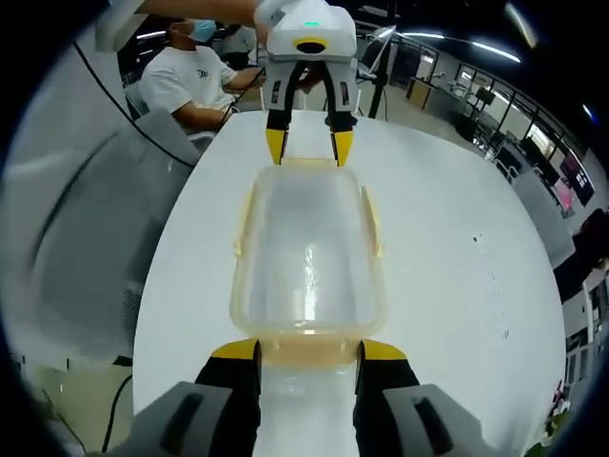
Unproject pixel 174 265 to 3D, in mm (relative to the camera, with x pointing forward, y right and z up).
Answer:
(243, -188, -32)

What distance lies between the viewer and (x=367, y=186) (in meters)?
0.35

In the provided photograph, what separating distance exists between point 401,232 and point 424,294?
0.11 m

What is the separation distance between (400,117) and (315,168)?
351.1cm

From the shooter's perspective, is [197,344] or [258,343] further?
[197,344]

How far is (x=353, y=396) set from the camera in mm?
172

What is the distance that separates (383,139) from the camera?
0.48 metres

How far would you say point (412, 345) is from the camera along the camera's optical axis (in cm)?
20.5

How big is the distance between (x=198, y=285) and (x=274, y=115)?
0.22 metres

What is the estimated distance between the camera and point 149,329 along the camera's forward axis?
187mm

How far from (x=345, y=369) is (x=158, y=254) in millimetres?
304

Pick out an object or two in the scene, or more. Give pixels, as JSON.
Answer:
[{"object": "white shirt", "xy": [195, 81]}]

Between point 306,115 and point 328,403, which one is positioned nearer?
point 328,403

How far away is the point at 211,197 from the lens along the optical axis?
0.32 meters

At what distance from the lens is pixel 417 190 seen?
36.5 cm

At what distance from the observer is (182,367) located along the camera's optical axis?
17.1cm

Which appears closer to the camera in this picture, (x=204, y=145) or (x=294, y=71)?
(x=294, y=71)

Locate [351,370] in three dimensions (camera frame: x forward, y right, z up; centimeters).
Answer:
(18.9, 5.2, -14.4)
